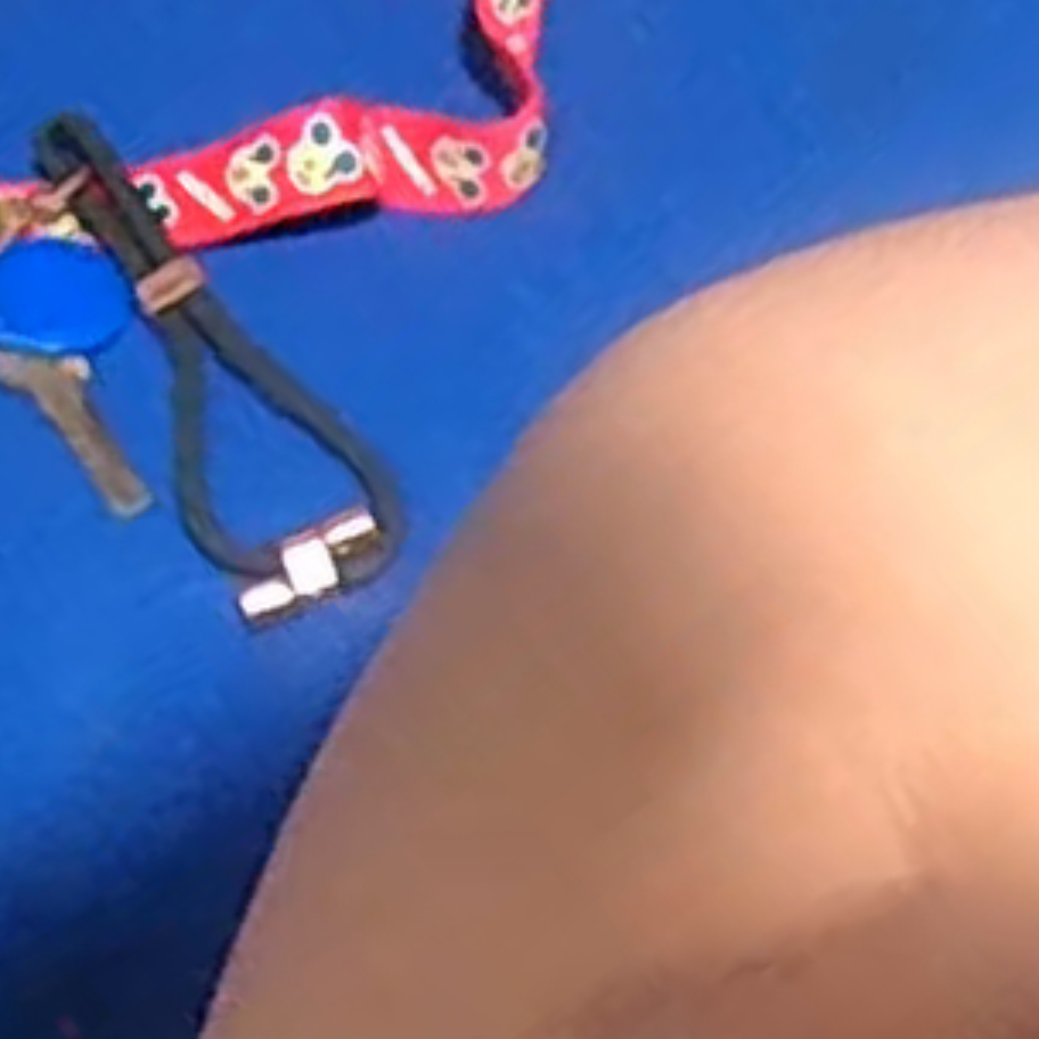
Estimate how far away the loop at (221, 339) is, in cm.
43.9
